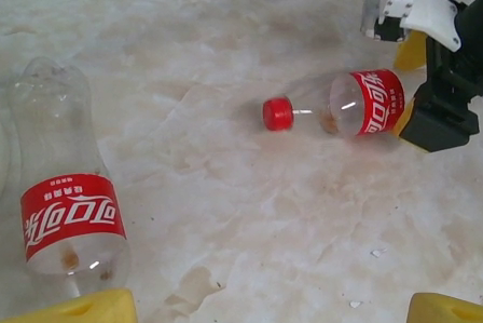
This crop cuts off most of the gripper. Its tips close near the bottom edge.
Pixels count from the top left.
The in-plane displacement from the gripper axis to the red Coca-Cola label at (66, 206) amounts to 13cm left and 7cm down.
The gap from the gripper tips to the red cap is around 30cm.
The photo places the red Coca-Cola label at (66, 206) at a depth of 27cm.
